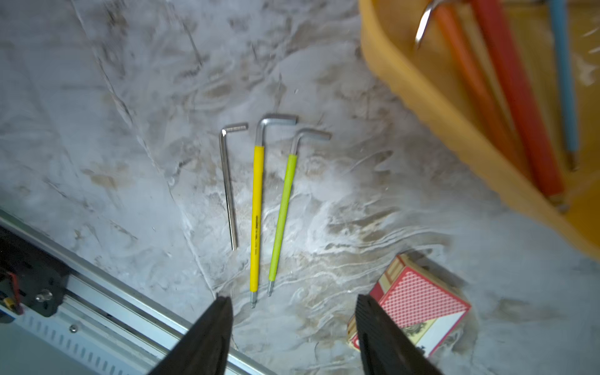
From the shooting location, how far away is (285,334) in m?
0.231

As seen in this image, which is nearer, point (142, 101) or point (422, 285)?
point (422, 285)

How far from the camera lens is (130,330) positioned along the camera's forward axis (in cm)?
25.7

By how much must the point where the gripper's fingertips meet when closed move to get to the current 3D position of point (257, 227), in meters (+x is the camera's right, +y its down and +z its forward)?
(-0.038, -0.013, 0.109)

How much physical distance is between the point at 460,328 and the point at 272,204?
216 mm

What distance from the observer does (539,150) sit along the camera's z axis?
155mm

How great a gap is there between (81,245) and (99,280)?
0.043 m

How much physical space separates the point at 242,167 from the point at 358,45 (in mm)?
142

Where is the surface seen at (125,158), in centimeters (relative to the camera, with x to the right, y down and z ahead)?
(-17.6, -2.7, 21.8)

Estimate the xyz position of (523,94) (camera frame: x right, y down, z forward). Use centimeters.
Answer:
(16.3, -6.1, 15.0)

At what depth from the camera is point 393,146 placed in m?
0.185

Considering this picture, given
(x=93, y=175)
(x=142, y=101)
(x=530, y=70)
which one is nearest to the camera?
(x=530, y=70)

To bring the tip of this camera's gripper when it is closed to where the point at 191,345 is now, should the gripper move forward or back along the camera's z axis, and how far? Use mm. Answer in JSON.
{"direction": "back", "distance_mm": 29}

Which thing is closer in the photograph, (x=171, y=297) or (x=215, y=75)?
(x=215, y=75)

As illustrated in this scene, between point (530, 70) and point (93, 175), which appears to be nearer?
point (530, 70)

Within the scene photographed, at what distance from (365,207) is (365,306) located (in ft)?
0.383

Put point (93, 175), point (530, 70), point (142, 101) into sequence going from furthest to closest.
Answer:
1. point (93, 175)
2. point (142, 101)
3. point (530, 70)

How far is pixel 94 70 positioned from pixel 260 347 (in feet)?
1.047

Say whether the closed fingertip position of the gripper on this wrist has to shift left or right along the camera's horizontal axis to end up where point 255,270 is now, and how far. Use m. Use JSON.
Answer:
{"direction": "left", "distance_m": 0.041}

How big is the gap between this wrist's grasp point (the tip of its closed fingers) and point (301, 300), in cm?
14.0

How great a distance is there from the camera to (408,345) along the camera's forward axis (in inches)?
2.60

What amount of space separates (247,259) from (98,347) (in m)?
0.233

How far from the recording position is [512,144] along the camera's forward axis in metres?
0.163

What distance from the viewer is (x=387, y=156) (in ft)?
0.613

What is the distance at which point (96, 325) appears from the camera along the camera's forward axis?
0.258m

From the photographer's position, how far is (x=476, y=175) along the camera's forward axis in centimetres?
18.1

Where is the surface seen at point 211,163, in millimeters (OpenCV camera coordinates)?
(-83, -21, 207)
